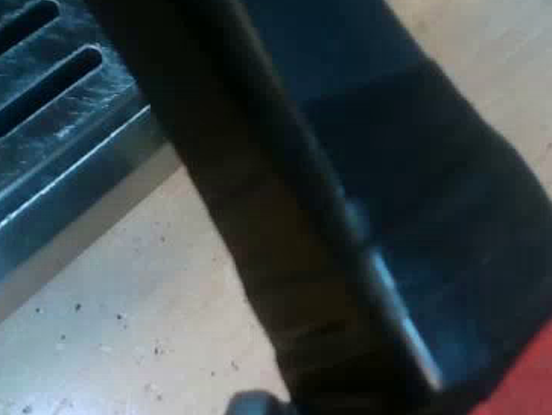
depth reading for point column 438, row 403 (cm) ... 7.5
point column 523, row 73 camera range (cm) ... 39.6
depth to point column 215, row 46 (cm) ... 8.0
